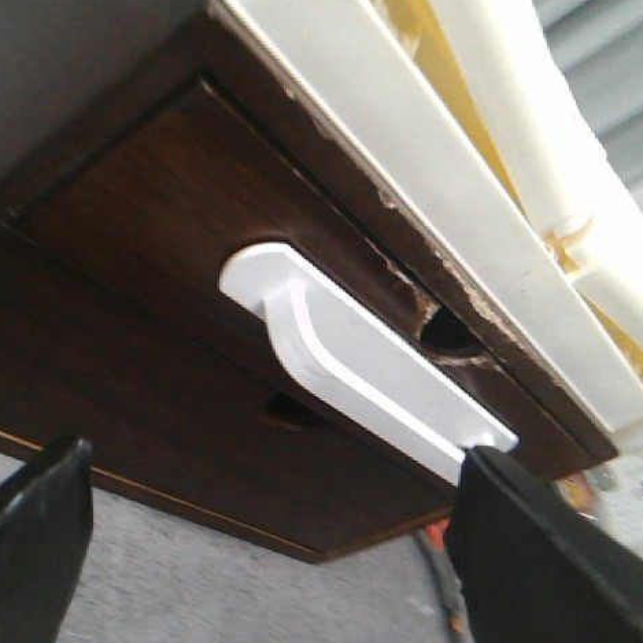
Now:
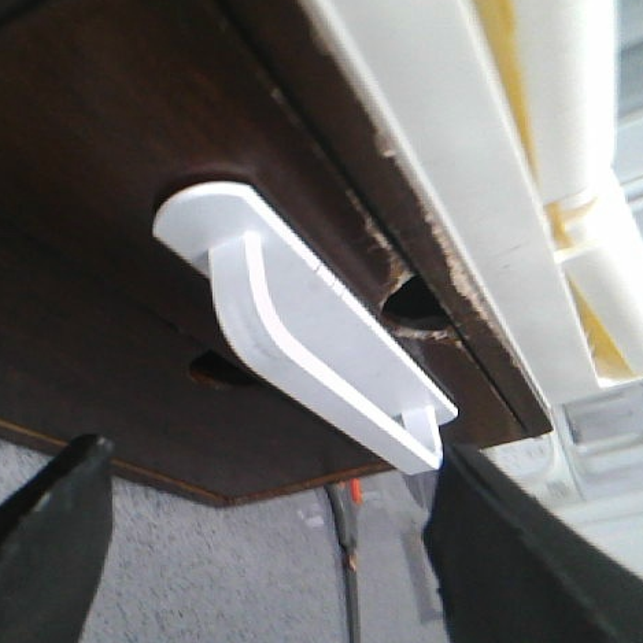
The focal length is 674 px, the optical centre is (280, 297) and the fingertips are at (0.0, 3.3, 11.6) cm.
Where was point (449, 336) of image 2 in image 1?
[487, 361]
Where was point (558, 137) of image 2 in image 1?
[534, 176]
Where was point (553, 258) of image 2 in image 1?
[563, 280]
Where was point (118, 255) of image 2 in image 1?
[196, 311]
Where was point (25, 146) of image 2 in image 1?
[123, 232]
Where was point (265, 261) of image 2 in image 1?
[309, 302]
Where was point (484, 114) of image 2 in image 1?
[467, 168]
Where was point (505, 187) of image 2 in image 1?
[498, 221]
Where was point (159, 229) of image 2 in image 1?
[224, 285]
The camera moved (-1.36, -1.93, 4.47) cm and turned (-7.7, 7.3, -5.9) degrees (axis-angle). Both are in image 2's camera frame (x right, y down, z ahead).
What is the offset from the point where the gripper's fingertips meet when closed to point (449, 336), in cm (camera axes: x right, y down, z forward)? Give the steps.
Match in image 1: (487, 361)
Lens distortion: small
Corrected for the turn = (487, 361) rotated by (7.7, -7.3, 5.9) degrees = (393, 286)
Parallax in x = 393 - 449 = -56 px
Pixels from centre = 393 - 280 = 113 px
Depth = (focal length * move right - pixels from centre * move ahead) / parallax = (674 * (-1.36) - 113 * 4.47) / (-56) = (-916.64 - 505.11) / (-56) = -1421.75 / (-56) = 25.4 cm
Right of the camera = (x - centre x) * depth / focal length = (449 - 280) * 25.4 / 674 = 6.4 cm
Down from the camera = (y - centre y) * depth / focal length = (336 - 297) * 25.4 / 674 = 1.5 cm
From the fingertips = (right, down, depth) - fingertips = (6.4, 1.5, 25.4) - (0.0, 3.3, 11.6) = (6.4, -1.8, 13.8) cm
Between the fingers? no
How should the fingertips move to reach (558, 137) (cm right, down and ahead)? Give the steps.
Match in image 1: (534, 176)
Lens distortion: small
Corrected for the turn = (534, 176) rotated by (7.7, -7.3, 5.9) degrees = (462, 109)
Parallax in x = 462 - 558 = -96 px
Pixels from centre = 462 - 280 = 182 px
Depth = (focal length * move right - pixels from centre * move ahead) / parallax = (674 * (-1.36) - 182 * 4.47) / (-96) = (-916.64 - 813.54) / (-96) = -1730.18 / (-96) = 18.0 cm
Right of the camera = (x - centre x) * depth / focal length = (558 - 280) * 18.0 / 674 = 7.4 cm
Down from the camera = (y - centre y) * depth / focal length = (137 - 297) * 18.0 / 674 = -4.3 cm
From the fingertips = (right, down, depth) - fingertips = (7.4, -4.3, 18.0) - (0.0, 3.3, 11.6) = (7.4, -7.6, 6.4) cm
Between the fingers? no
